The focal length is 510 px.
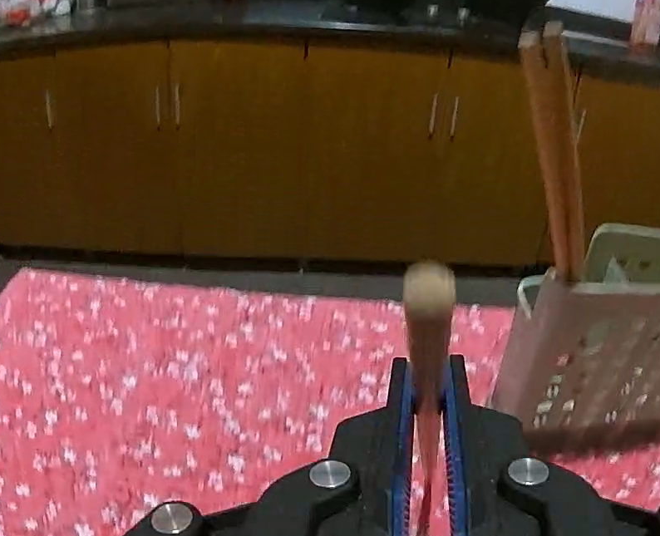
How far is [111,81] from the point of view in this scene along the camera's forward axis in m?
1.29

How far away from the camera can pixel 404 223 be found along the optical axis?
1.51m

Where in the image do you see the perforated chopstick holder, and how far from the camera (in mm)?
(613,351), 257 mm

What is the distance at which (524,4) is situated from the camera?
1349 mm

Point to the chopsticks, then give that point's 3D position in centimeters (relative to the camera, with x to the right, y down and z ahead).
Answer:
(554, 153), at (9.0, -4.7, 19.0)

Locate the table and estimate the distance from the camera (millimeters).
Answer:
[97,370], 367 millimeters

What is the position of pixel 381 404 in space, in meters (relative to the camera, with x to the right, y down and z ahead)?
(0.035, 0.097, 0.356)

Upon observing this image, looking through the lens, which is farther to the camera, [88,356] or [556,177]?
[88,356]

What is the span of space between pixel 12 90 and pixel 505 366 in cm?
159.8

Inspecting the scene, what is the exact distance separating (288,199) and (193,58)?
48.5cm

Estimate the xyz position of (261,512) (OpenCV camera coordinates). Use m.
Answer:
(-0.011, 0.035, 0.068)

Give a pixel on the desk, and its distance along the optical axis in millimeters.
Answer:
(97, 410), 335 millimeters

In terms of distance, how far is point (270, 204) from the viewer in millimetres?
1490

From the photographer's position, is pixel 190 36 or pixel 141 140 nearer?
pixel 190 36

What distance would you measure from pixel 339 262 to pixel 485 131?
0.61 m

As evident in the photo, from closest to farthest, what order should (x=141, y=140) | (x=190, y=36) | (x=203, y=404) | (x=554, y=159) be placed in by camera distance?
(x=554, y=159) → (x=203, y=404) → (x=190, y=36) → (x=141, y=140)

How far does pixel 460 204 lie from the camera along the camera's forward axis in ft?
4.83

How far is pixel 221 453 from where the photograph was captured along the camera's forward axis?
0.31 metres

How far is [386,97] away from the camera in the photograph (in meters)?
1.31

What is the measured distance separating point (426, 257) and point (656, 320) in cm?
134.1

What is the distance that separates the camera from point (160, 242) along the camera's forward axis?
5.150 feet
